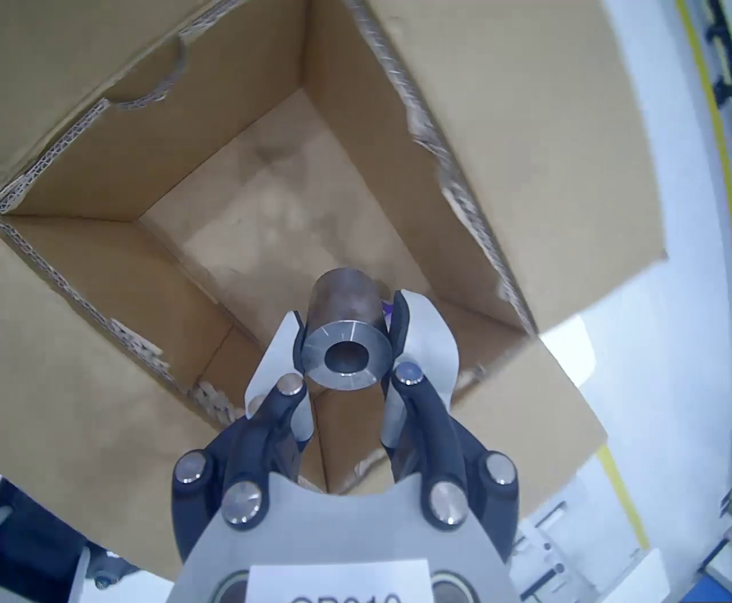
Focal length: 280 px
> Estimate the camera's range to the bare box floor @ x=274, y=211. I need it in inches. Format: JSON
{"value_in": 12.1}
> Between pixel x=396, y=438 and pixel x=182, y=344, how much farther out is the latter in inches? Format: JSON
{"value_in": 5.1}
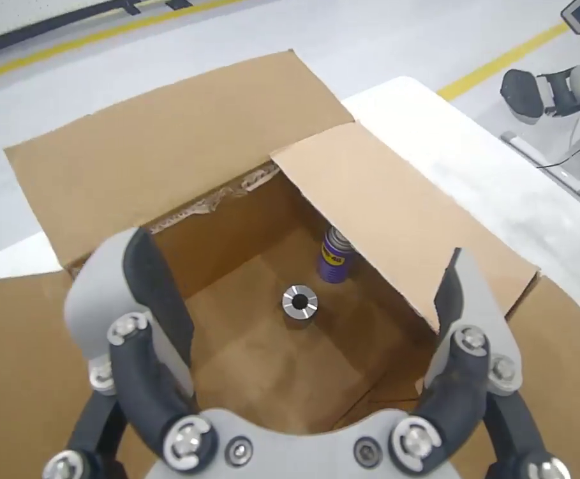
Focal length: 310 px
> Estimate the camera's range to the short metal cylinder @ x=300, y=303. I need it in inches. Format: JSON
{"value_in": 13.5}
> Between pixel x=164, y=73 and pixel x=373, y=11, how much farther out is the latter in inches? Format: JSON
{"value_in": 19.1}
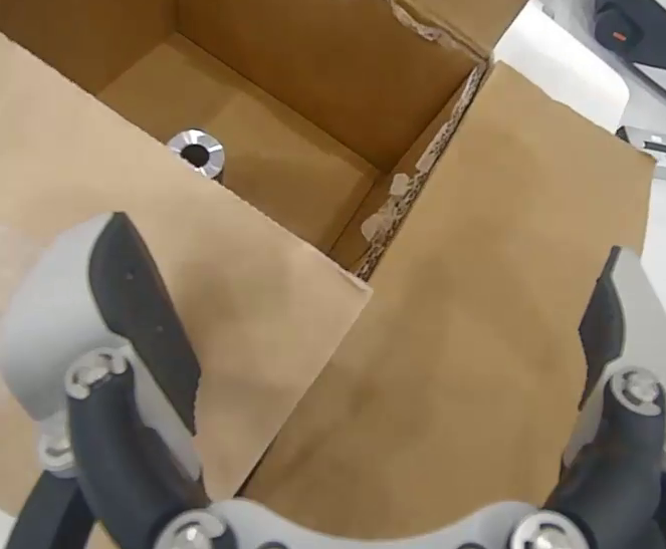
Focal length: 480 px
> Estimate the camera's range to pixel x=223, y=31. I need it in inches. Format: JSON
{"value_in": 14.4}
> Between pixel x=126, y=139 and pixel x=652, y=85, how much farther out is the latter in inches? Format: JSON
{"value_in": 56.7}
